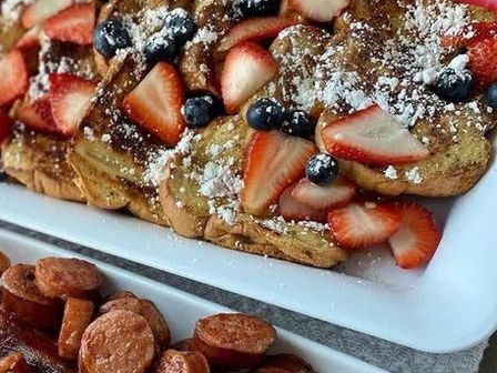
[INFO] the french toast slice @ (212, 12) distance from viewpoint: 56.6 cm
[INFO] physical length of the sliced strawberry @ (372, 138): 4.1 cm
